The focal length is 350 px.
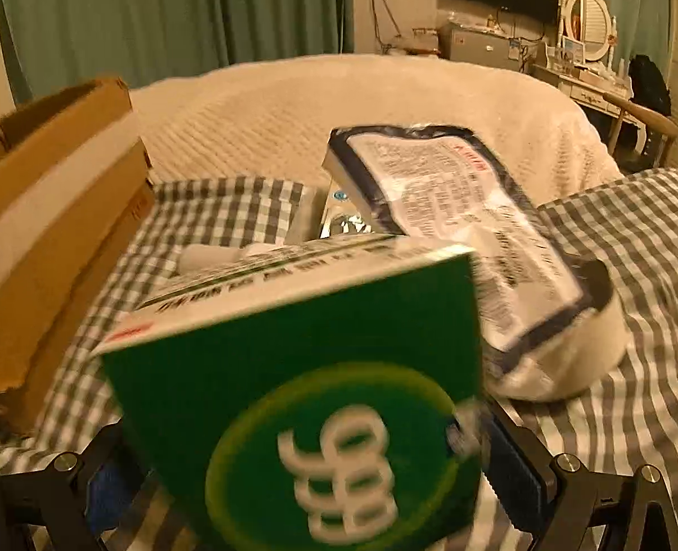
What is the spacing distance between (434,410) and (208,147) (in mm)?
369

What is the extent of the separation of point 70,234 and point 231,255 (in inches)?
4.75

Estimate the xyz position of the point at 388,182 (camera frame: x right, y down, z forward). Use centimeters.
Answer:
(1.8, -3.3, 11.8)

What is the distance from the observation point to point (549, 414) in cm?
12.9

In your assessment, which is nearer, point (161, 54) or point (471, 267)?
point (471, 267)

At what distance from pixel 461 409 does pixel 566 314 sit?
0.076 metres

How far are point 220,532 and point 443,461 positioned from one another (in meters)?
0.052

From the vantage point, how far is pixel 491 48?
53.62 inches

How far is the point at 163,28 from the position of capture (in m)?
1.237

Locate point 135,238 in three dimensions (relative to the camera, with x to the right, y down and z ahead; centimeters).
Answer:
(-19.2, -3.7, 28.7)

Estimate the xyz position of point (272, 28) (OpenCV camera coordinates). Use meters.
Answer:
(-0.383, -1.560, 1.747)

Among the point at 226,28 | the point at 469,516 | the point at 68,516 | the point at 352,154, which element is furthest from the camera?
the point at 226,28

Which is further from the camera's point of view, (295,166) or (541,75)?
(541,75)

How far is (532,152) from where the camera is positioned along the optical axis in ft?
1.165

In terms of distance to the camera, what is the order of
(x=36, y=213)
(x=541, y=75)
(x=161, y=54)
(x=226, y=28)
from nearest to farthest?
(x=36, y=213)
(x=161, y=54)
(x=541, y=75)
(x=226, y=28)

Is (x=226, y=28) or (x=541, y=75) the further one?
(x=226, y=28)

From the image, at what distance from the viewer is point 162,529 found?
91mm

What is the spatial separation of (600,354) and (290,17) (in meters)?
2.293

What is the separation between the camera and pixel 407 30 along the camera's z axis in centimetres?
162.9

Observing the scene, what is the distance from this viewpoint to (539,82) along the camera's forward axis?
0.479 meters

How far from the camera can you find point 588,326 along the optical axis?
0.121 meters

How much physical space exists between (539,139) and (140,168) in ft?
1.507

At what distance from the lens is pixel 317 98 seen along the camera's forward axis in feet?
1.239
